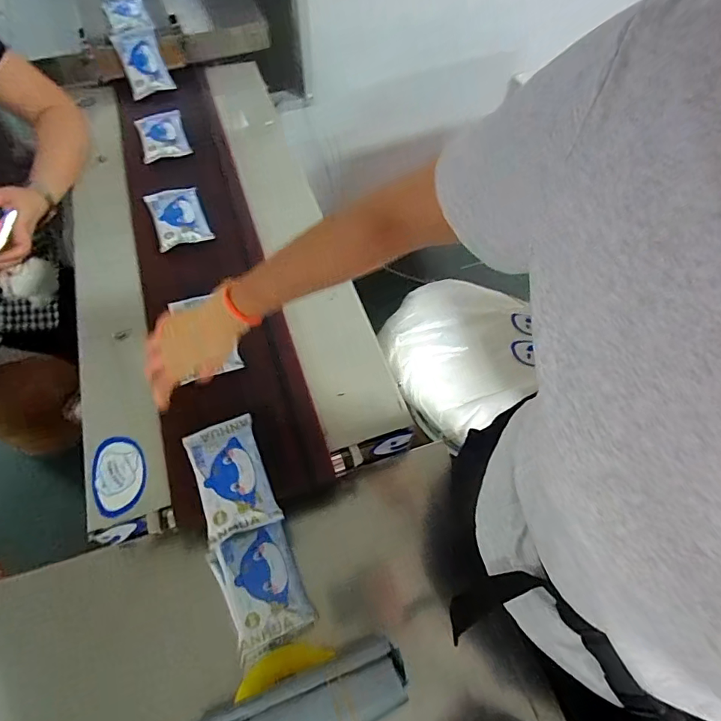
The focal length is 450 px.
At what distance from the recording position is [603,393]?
0.689 feet

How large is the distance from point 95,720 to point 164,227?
2.264ft

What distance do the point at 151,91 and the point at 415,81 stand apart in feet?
2.442

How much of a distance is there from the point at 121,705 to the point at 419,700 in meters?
0.362

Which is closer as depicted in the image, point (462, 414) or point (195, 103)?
point (462, 414)

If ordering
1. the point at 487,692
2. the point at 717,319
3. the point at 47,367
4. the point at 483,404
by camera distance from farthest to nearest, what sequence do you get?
the point at 47,367, the point at 483,404, the point at 487,692, the point at 717,319

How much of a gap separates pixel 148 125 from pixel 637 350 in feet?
3.369

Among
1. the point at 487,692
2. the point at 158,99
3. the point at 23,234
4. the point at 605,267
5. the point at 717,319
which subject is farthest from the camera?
the point at 158,99

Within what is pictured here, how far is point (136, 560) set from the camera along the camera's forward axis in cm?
62.6

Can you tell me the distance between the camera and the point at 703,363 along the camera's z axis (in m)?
0.175

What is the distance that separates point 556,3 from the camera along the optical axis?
1323 millimetres

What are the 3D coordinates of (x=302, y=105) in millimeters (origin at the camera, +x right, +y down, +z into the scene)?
(-158, -692, 1216)

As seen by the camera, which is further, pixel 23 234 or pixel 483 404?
pixel 483 404

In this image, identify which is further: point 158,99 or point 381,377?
point 158,99

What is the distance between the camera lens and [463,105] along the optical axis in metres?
1.468

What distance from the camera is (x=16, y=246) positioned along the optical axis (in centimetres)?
70.3

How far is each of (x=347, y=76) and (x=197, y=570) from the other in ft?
3.931

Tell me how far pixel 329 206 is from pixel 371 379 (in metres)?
1.017

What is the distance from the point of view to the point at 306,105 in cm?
122.1

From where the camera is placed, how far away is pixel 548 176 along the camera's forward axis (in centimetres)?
23.1

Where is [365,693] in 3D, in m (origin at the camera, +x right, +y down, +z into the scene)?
(0.005, 0.338, 0.454)

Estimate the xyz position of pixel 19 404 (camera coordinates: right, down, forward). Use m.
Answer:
(-0.927, 0.119, 1.217)

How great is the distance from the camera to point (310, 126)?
4.157ft
